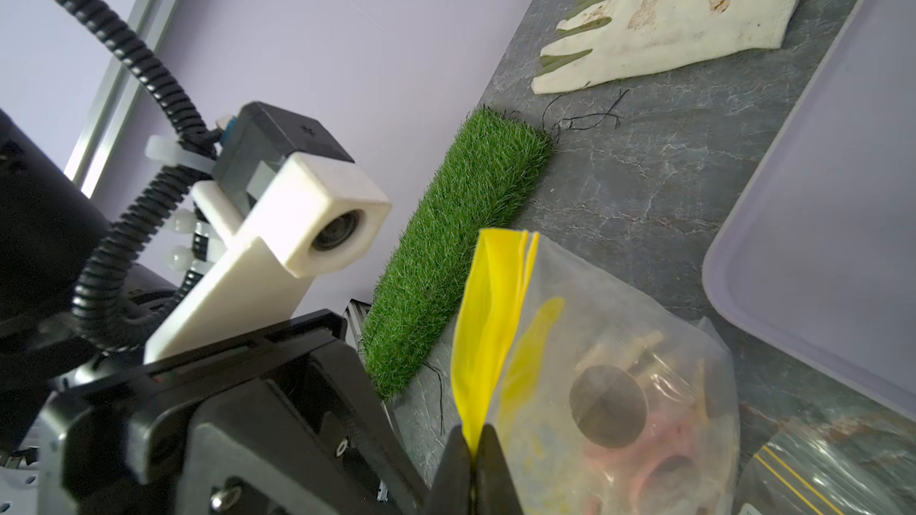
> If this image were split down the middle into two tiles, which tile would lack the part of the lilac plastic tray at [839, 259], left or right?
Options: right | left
left
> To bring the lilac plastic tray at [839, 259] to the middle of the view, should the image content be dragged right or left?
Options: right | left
left
